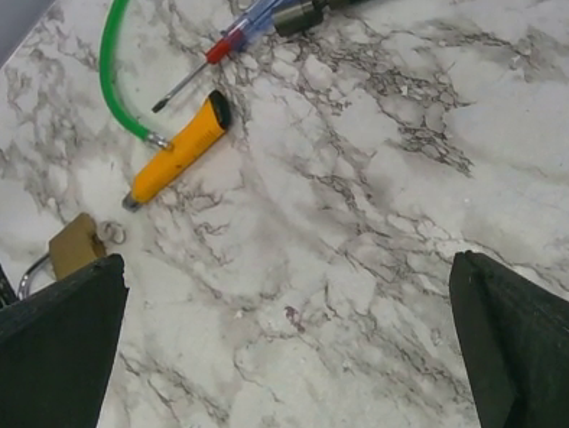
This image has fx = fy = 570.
Point to the red-blue screwdriver. -> (244,36)
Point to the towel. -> not in the image
